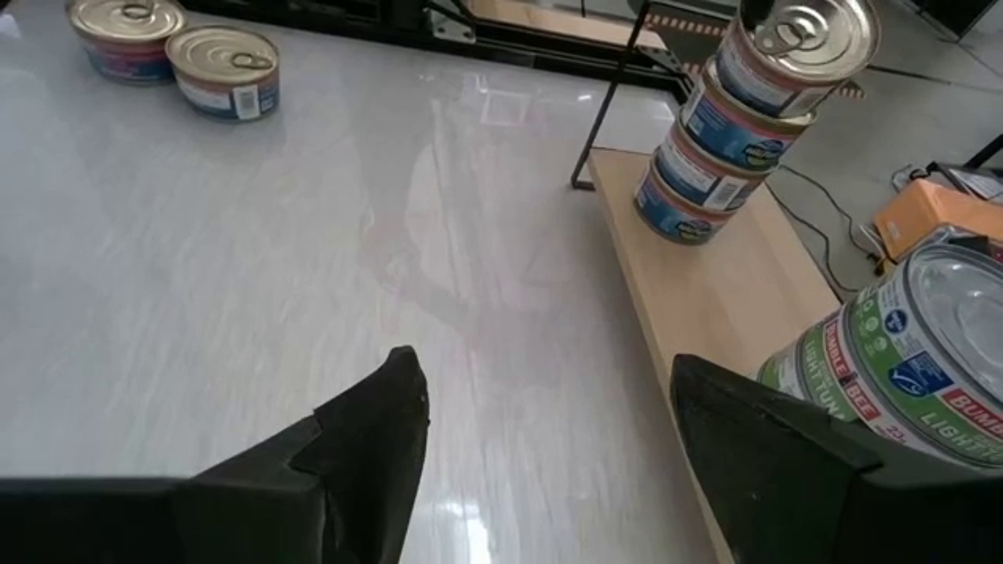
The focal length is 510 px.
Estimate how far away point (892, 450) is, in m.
0.065
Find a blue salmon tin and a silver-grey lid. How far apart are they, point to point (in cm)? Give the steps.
Blue salmon tin: pixel (680, 221), depth ≈ 41.5 cm
Silver-grey lid: pixel (956, 276), depth ≈ 20.6 cm
Gap across the image ≈ 6.6 cm
Depth gap = 41.5 − 20.6 = 20.9 cm
Distance = √(gap across the image² + depth gap²) = √(6.6² + 20.9²) = 21.9 cm
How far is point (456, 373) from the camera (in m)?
0.357
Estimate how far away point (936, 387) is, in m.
0.188
